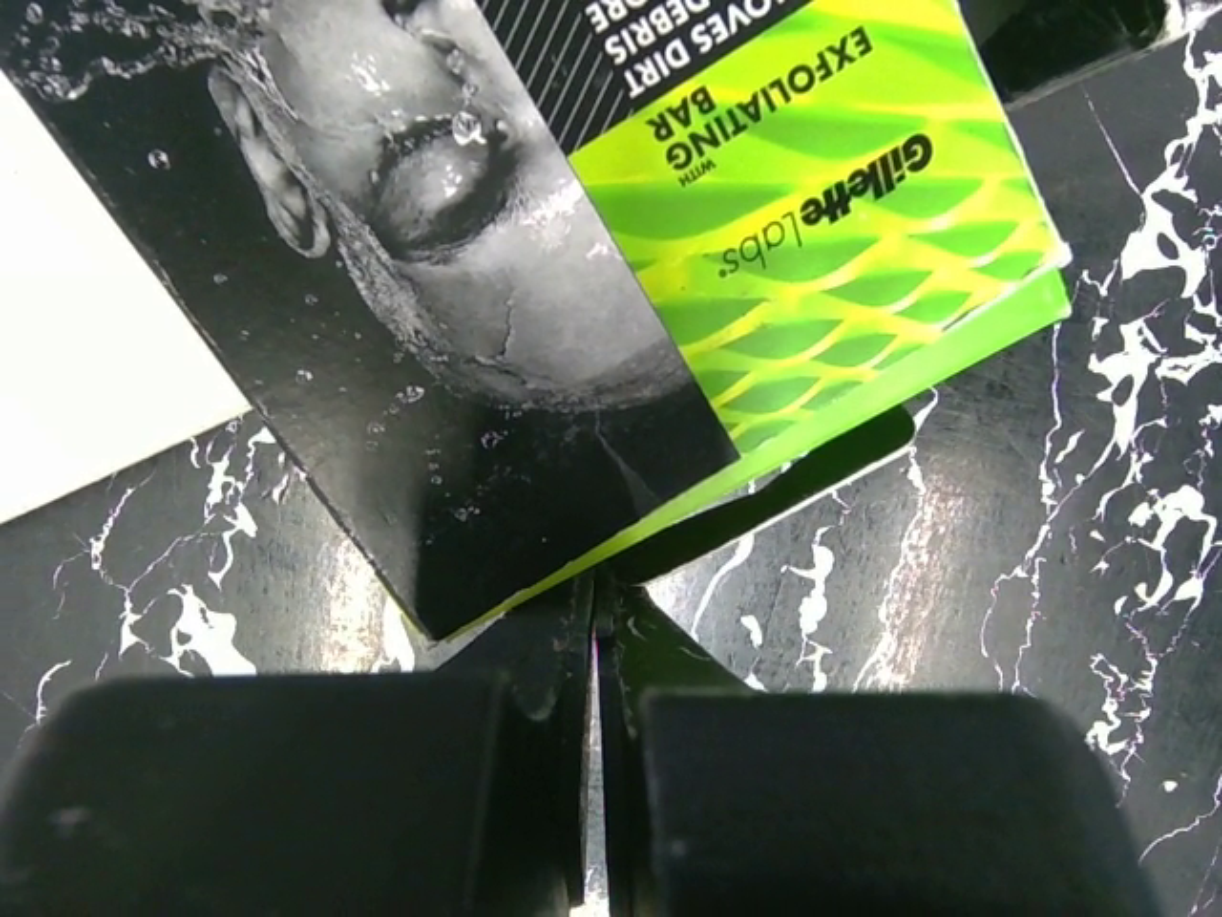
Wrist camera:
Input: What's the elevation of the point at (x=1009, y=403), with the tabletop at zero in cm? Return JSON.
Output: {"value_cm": 0.0}
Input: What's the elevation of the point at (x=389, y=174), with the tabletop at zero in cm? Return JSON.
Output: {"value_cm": 12.6}
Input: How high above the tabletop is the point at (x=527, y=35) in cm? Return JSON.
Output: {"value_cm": 12.4}
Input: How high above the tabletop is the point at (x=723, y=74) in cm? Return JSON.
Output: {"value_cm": 12.3}
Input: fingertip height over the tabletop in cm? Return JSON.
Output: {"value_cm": 7.0}
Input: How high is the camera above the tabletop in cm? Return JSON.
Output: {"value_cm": 21.2}
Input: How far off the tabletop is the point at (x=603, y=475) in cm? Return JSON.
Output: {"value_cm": 12.5}
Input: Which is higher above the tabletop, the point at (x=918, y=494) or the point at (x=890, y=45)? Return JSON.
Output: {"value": "point at (x=890, y=45)"}
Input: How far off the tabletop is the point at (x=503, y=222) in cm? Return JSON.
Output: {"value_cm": 12.5}
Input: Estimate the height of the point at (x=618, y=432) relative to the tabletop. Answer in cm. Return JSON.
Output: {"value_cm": 12.5}
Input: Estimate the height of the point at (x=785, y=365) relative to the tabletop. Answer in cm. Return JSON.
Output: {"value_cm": 12.3}
